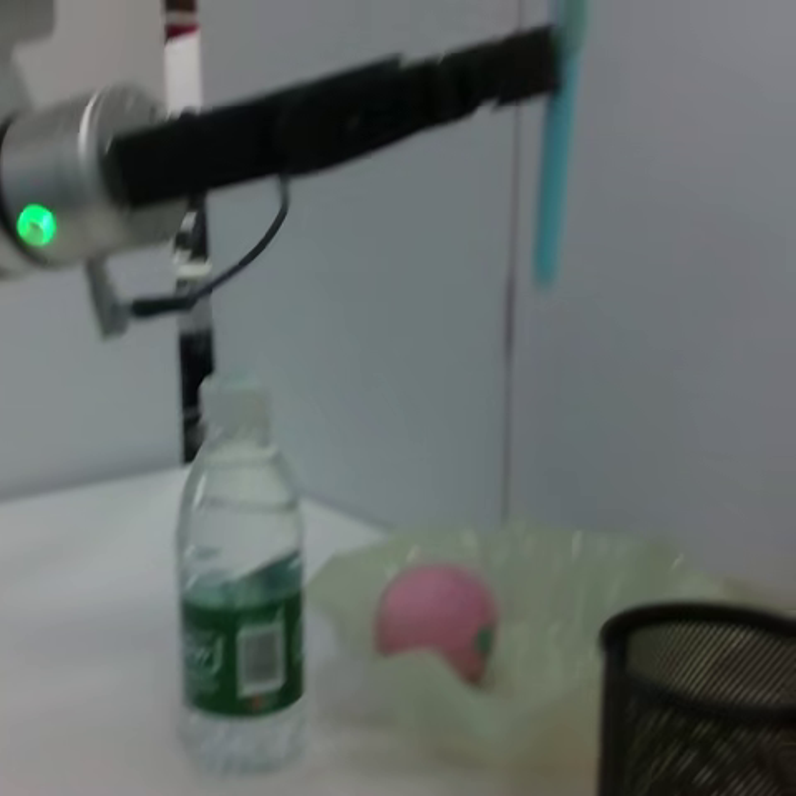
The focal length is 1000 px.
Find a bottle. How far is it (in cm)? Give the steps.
Pixel: (241, 531)
Edge pixels: (180, 575), (302, 574)
Size in the image = sqrt((302 - 180)**2 + (575 - 574)**2) = 122 px
Real size ~ 5.5 cm
Distance from the camera = focal length * real size / size in the image = 1000 * 5.5 / 122 = 45.1 cm
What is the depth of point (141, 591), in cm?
68.0
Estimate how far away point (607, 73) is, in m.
0.55
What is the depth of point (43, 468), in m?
0.91
